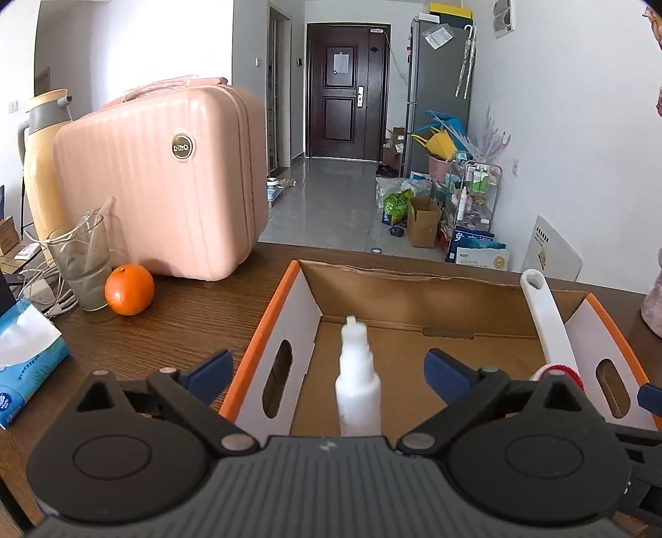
Report the depth value at the surface at <441, 253>. Reply in plain English. The camera depth at the surface at <441, 253> is 1.96 meters.
Report the depth value at the surface at <480, 303>. Reply in plain English. The camera depth at the surface at <480, 303> is 0.28 meters.
Report the depth value at the surface at <355, 55>. Reply in plain English. The camera depth at the surface at <355, 55> is 3.50 meters.
Report the depth value at the surface at <461, 131>. Reply in plain English. The camera depth at the surface at <461, 131> is 2.01 meters.
Report the depth value at the surface at <428, 175>. Reply in plain English. The camera depth at the surface at <428, 175> is 2.51 meters.
Report the depth value at the surface at <357, 180>. Reply in plain English. The camera depth at the surface at <357, 180> is 3.55 meters.
Depth of the surface at <387, 279> from the viewer? Reply in plain English. Along the camera's viewing axis, the surface at <387, 279> is 0.29 meters out.
